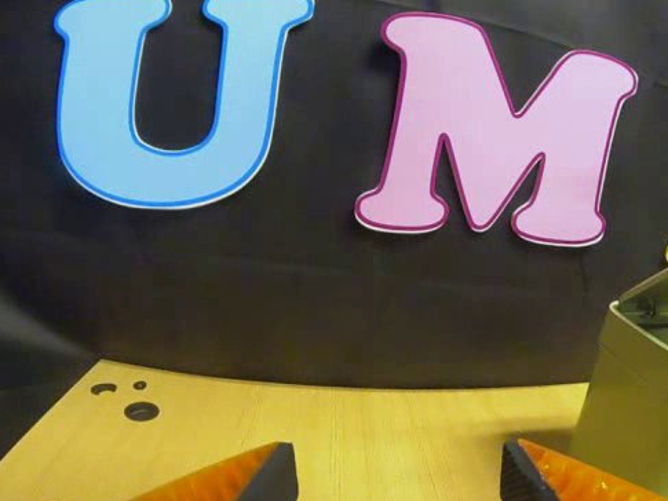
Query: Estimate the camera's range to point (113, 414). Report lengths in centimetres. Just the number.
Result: 54.5
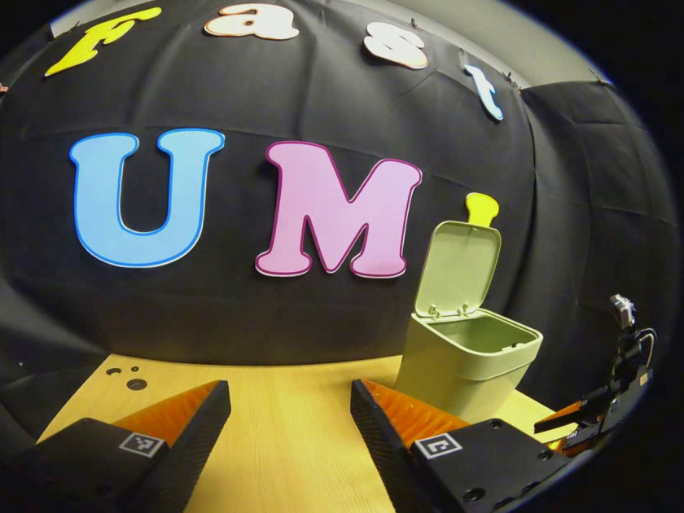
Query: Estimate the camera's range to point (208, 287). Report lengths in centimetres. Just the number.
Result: 47.5
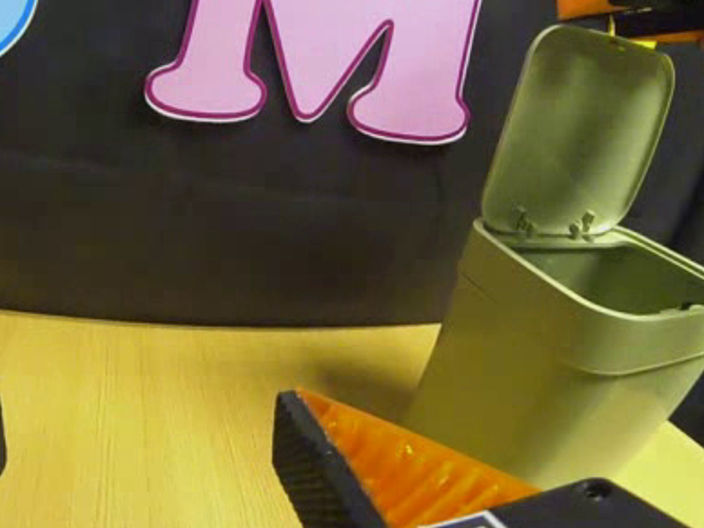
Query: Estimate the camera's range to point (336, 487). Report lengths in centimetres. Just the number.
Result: 11.2
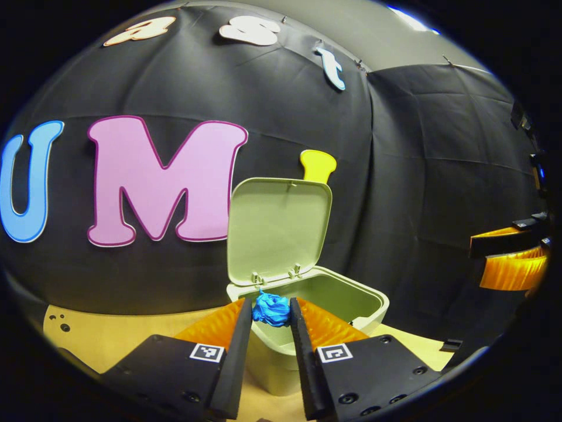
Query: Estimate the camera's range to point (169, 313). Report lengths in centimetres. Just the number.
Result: 40.9
